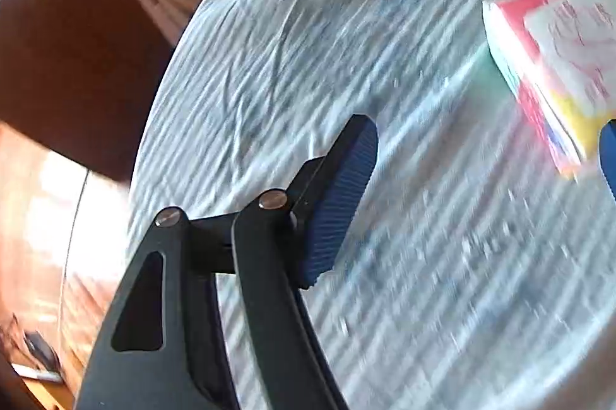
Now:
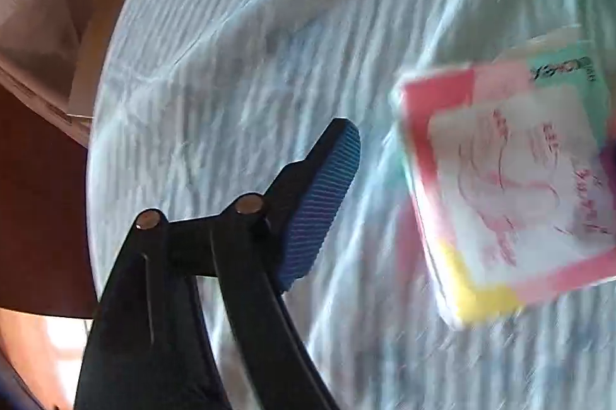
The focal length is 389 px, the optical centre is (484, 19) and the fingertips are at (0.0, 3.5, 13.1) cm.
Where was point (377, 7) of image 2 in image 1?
out of view
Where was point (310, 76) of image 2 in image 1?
[407, 18]
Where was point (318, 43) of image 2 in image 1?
out of view
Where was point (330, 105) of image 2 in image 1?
[414, 43]
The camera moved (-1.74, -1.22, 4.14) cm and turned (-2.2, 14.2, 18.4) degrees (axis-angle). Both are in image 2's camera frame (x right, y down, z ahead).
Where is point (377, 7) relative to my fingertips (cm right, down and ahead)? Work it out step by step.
In image 1: out of view, so can't triangulate
Estimated depth ≈ 18.2 cm
Right of the camera = (x - centre x) * depth / focal length = (377 - 484) * 18.2 / 389 = -5.0 cm
Down from the camera = (y - centre y) * depth / focal length = (7 - 19) * 18.2 / 389 = -0.6 cm
Offset = (right, down, depth) - fingertips = (-5.0, -0.6, 18.2) - (0.0, 3.5, 13.1) = (-5.0, -4.1, 5.1) cm
Between the fingers? no
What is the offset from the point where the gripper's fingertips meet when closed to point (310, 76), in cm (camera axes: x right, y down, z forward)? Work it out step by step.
In image 1: (407, 18)
Lens distortion: too large to triangulate
Estimated depth ≈ 16.4 cm
Right of the camera ≈ -8.0 cm
Down from the camera ≈ 2.6 cm
Offset = (right, down, depth) - fingertips = (-8.0, 2.6, 16.4) - (0.0, 3.5, 13.1) = (-8.0, -0.9, 3.3) cm
Between the fingers? no
